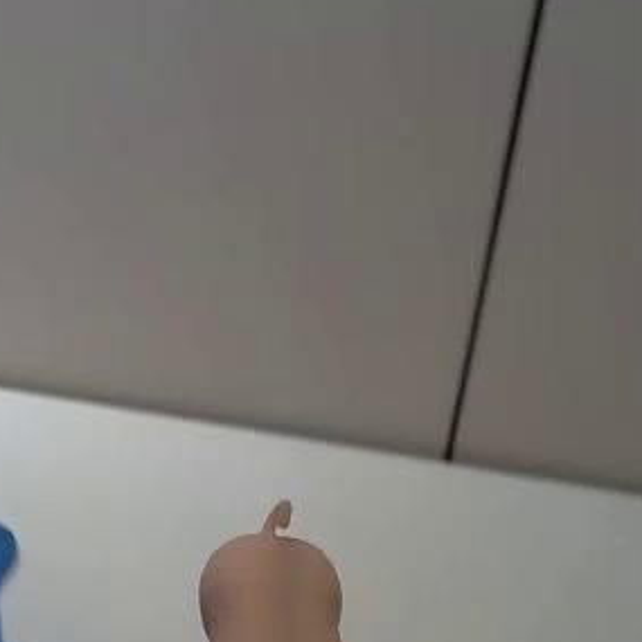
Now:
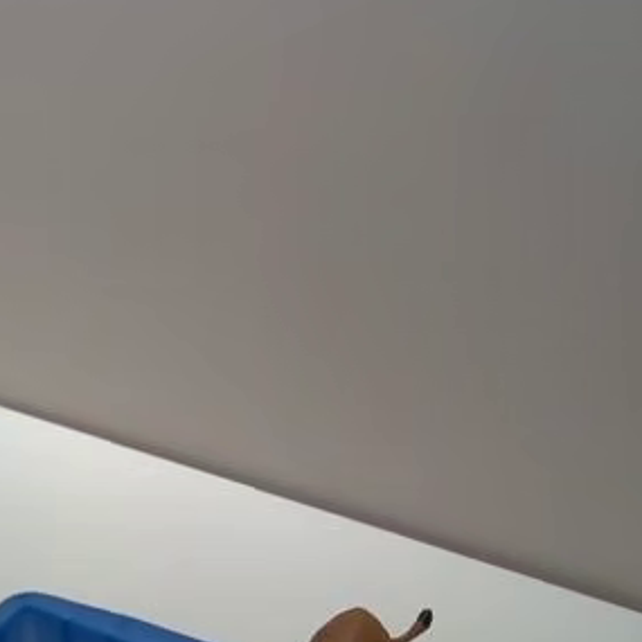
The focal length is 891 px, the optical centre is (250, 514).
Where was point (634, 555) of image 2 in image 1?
[298, 383]
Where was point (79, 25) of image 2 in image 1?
out of view
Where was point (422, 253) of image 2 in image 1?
[34, 83]
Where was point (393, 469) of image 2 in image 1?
[55, 331]
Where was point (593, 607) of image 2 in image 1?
[268, 441]
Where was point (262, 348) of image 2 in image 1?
out of view
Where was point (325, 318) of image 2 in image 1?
out of view
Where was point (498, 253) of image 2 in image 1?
[109, 73]
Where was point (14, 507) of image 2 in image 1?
out of view
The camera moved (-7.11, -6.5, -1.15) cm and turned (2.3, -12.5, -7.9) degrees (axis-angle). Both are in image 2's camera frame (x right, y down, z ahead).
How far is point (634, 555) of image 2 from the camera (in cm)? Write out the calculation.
In image 1: (298, 383)
Lens distortion: small
Without the rotation = (298, 383) rotated by (-2.3, 12.5, 7.9) degrees = (513, 437)
Disparity in x = 513 - 634 = -121 px
Pixels from centre = 513 - 250 = 263 px
Depth = (focal length * move right - pixels from centre * move ahead) / disparity = (891 * (-7.11) - 263 * (-1.15)) / (-121) = (-6335.01 - (-302.45)) / (-121) = -6032.56 / (-121) = 49.9 cm
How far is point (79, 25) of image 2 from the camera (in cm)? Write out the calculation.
In image 1: out of view, so can't triangulate
Estimated depth ≈ 50.0 cm
